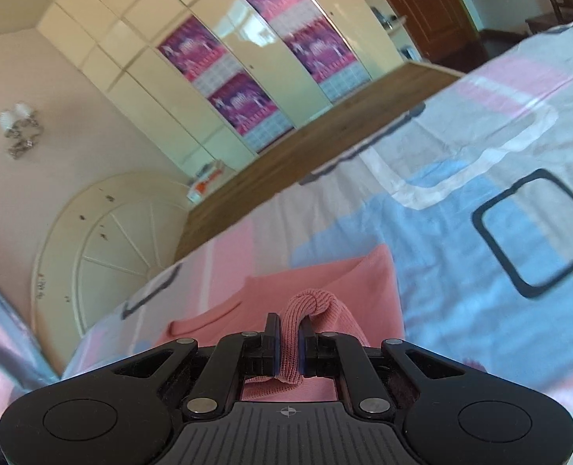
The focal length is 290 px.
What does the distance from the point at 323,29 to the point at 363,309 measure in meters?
2.279

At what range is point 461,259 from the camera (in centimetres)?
21.9

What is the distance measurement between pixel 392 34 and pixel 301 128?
4.355 feet

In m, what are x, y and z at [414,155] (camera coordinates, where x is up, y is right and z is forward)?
(0.101, 0.164, 0.344)

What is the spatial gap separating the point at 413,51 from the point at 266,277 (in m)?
2.754

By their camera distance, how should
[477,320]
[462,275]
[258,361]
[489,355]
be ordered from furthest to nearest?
[462,275]
[477,320]
[489,355]
[258,361]

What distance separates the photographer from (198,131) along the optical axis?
7.446 ft

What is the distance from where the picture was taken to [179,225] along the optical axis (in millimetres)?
1998

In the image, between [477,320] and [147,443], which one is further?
[477,320]

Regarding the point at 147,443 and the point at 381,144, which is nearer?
the point at 147,443

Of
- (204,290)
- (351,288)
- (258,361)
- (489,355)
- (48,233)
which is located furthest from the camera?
(48,233)

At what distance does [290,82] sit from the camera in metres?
2.084

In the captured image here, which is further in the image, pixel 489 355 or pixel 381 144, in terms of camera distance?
pixel 381 144

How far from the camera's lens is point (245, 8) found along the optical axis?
1704mm

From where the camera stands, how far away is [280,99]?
2.158 meters

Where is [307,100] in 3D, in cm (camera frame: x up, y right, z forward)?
(105.6, 16.5, 217.1)

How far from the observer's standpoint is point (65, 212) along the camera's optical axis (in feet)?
3.959

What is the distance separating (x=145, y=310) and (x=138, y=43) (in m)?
2.217

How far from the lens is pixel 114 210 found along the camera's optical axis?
152.3cm

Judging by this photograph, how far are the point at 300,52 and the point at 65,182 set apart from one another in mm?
1843

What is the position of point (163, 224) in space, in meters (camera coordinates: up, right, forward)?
(0.059, -0.822, 1.847)

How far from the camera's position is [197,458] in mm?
38

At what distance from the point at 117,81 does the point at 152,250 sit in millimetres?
1505
